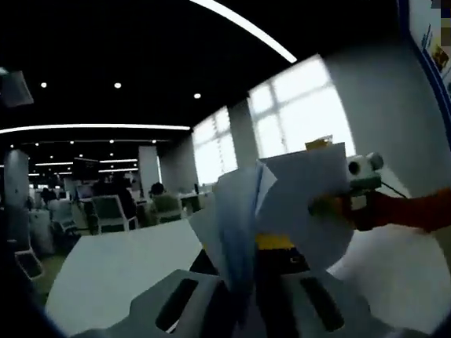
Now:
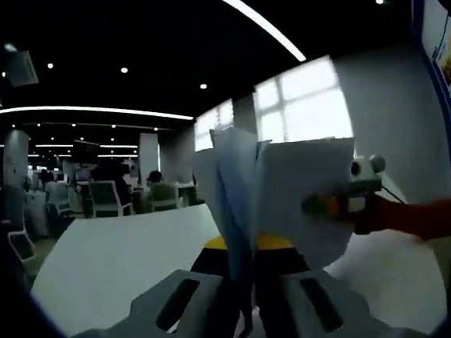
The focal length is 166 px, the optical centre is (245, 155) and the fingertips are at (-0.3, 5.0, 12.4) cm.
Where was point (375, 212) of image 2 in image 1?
[377, 209]
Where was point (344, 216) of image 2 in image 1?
[346, 215]
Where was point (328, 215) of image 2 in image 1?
[333, 215]
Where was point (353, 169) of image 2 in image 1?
[351, 169]
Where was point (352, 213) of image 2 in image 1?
[354, 211]
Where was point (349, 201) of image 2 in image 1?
[351, 200]
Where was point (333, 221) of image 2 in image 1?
[336, 221]
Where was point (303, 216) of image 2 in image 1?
[309, 218]
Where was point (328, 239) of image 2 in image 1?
[332, 239]
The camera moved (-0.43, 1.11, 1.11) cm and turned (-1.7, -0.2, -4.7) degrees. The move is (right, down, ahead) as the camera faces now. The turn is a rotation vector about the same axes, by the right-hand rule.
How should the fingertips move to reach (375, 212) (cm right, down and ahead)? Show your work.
In image 1: (377, 209)
Lens distortion: too large to triangulate
Depth ≈ 22.2 cm
Right of the camera ≈ 24.1 cm
Down from the camera ≈ 10.7 cm
Offset = (right, down, depth) - fingertips = (24.1, 10.7, 22.2) - (-0.3, 5.0, 12.4) = (24.4, 5.7, 9.8) cm
Between the fingers? no
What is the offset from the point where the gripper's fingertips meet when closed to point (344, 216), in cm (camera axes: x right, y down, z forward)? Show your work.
In image 1: (346, 215)
Lens distortion: too large to triangulate
Depth ≈ 21.4 cm
Right of the camera ≈ 15.6 cm
Down from the camera ≈ 9.7 cm
Offset = (right, down, depth) - fingertips = (15.6, 9.7, 21.4) - (-0.3, 5.0, 12.4) = (15.9, 4.7, 9.0) cm
Between the fingers? no
